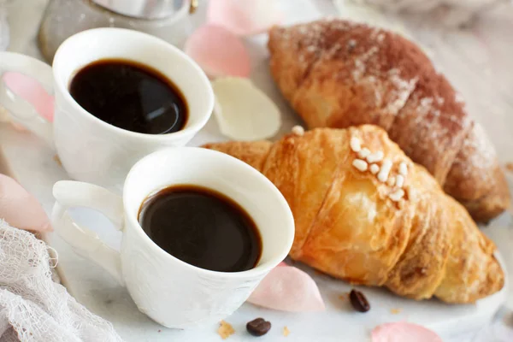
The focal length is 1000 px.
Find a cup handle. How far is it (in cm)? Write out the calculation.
Position in the image: (82, 233)
Edges: (67, 180), (121, 285)
Size in the image = sqrt((121 - 67)^2 + (285 - 180)^2) = 118 px
Physical size ≈ 4.1 cm
Distance from the camera = focal length * physical size / size in the image = 1000 * 4.1 / 118 = 34.7 cm
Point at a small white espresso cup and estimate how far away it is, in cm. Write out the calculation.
Position in the image: (162, 268)
Edges: (52, 224), (291, 243)
Size in the image = sqrt((291 - 52)^2 + (243 - 224)^2) = 240 px
Physical size ≈ 8.4 cm
Distance from the camera = focal length * physical size / size in the image = 1000 * 8.4 / 240 = 35.0 cm
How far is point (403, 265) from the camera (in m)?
0.42
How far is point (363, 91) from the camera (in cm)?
46.7
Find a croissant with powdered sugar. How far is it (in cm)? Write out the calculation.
Position in the image: (388, 102)
Edges: (274, 28), (508, 191)
Size in the image = sqrt((508 - 274)^2 + (191 - 28)^2) = 285 px
Physical size ≈ 13.6 cm
Distance from the camera = focal length * physical size / size in the image = 1000 * 13.6 / 285 = 47.7 cm
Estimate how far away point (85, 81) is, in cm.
38.8
